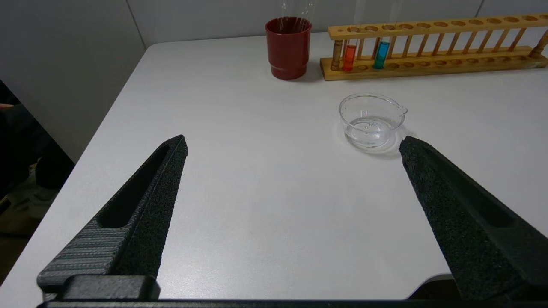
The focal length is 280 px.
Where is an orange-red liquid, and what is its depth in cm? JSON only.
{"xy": [351, 47], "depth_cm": 49.6}
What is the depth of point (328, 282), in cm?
26.7
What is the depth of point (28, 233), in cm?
129.7
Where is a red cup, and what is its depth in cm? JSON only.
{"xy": [280, 45], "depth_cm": 47.8}
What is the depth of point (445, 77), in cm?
50.1
